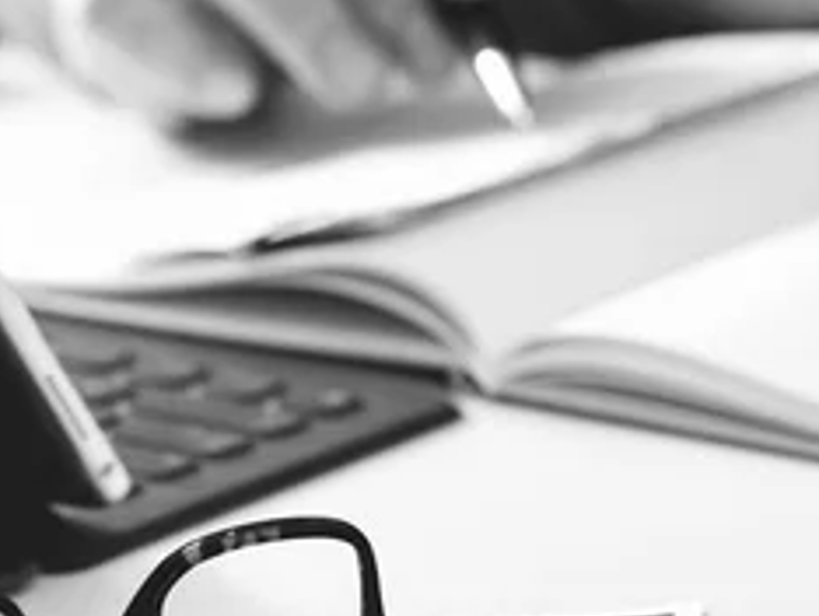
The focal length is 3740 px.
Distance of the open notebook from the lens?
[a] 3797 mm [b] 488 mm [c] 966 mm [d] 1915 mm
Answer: [c] 966 mm
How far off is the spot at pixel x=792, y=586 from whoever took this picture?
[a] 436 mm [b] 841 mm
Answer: [b] 841 mm
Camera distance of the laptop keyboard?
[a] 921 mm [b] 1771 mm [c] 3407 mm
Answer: [a] 921 mm
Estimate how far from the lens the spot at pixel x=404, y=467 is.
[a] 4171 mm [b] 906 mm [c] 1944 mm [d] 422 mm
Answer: [b] 906 mm
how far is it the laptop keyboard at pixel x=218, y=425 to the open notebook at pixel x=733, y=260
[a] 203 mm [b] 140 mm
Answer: [b] 140 mm
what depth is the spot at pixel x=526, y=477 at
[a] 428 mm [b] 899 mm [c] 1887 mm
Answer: [b] 899 mm
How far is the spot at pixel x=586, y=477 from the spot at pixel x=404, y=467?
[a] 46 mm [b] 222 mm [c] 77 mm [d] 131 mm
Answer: [a] 46 mm
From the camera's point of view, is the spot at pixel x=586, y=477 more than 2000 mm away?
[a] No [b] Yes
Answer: [a] No
